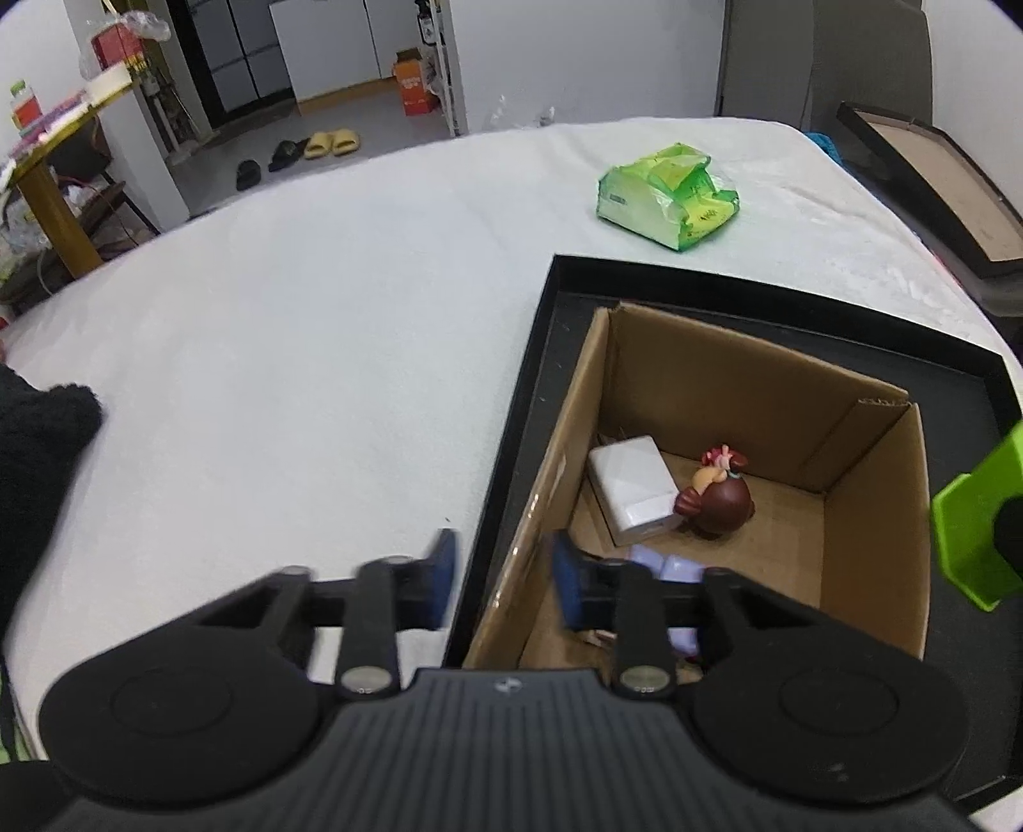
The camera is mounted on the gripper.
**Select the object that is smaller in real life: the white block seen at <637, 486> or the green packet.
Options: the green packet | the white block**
the white block

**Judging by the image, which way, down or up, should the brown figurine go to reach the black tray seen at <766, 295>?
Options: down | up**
up

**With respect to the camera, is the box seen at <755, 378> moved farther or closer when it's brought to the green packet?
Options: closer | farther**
farther

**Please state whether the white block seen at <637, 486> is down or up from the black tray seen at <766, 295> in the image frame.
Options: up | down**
down

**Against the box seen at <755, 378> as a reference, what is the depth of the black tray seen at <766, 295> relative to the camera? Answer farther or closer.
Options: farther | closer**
farther

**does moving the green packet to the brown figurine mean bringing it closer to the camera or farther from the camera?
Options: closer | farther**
closer

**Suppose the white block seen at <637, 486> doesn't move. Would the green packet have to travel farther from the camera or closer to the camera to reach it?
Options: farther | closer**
closer

